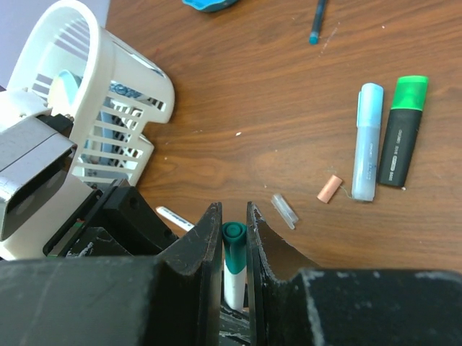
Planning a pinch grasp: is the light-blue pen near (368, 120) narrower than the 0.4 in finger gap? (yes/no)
No

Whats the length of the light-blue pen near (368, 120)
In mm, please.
~117 mm

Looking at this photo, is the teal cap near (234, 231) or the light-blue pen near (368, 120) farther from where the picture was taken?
The light-blue pen

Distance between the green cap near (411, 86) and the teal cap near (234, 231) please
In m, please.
~0.234 m

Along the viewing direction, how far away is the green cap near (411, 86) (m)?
~0.261 m

